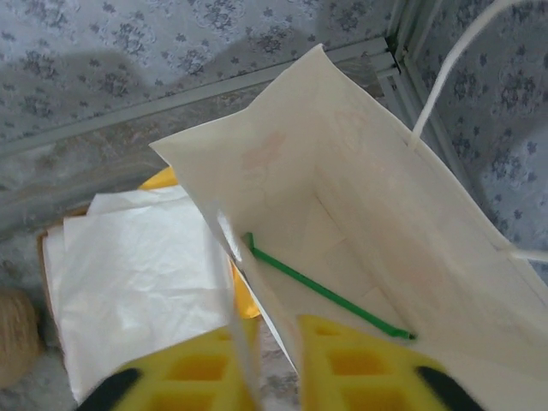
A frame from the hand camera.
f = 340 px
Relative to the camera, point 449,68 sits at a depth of 42.5 cm.
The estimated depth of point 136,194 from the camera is 39.6 cm.
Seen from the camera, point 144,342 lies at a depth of 36.5 cm.
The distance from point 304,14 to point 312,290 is 35.6 cm.
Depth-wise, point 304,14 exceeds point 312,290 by 11.4 cm.
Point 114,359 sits 36.0 cm from the camera.
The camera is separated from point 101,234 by 39.9 cm.
